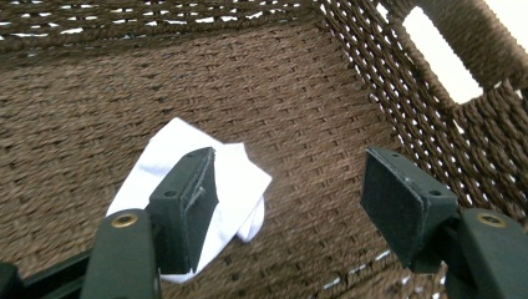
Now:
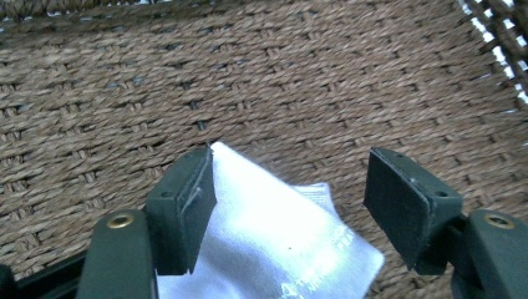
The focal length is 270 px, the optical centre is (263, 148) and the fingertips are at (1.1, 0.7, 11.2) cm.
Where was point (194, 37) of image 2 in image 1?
[161, 59]
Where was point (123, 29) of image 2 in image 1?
[114, 54]
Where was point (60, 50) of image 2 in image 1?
[74, 67]
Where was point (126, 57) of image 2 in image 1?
[117, 71]
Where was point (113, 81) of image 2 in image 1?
[109, 86]
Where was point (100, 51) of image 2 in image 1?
[99, 68]
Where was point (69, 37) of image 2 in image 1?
[79, 59]
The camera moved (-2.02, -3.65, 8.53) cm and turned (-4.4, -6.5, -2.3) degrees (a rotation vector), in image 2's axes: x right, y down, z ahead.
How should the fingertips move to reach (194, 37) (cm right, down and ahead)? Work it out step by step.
In image 1: (161, 59)
Lens distortion: small
Without the rotation = (161, 59) rotated by (4.4, 6.5, 2.3) degrees = (196, 36)
Disparity in x = 196 - 194 = 2 px, too small to triangulate
Depth ≈ 14.4 cm
Right of the camera = (x - centre x) · depth / focal length = (194 - 263) · 14.4 / 270 = -3.7 cm
Down from the camera = (y - centre y) · depth / focal length = (37 - 148) · 14.4 / 270 = -5.9 cm
From the fingertips = (right, down, depth) - fingertips = (-3.7, -5.9, 14.4) - (1.1, 0.7, 11.2) = (-4.8, -6.6, 3.2) cm
Between the fingers? no
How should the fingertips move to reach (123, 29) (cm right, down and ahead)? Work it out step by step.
In image 1: (114, 54)
Lens distortion: small
Without the rotation = (114, 54) rotated by (4.4, 6.5, 2.3) degrees = (152, 31)
Disparity in x = 152 - 123 = 29 px
Pixels from centre = 152 - 263 = -111 px
Depth = (focal length · move right - pixels from centre · move ahead) / disparity = (270 · (-2.02) - (-111) · 8.53) / 29 = (-545.4 - (-946.83)) / 29 = 401.43 / 29 = 13.8 cm
Right of the camera = (x - centre x) · depth / focal length = (123 - 263) · 13.8 / 270 = -7.2 cm
Down from the camera = (y - centre y) · depth / focal length = (29 - 148) · 13.8 / 270 = -6.1 cm
From the fingertips = (right, down, depth) - fingertips = (-7.2, -6.1, 13.8) - (1.1, 0.7, 11.2) = (-8.3, -6.8, 2.6) cm
Between the fingers? no
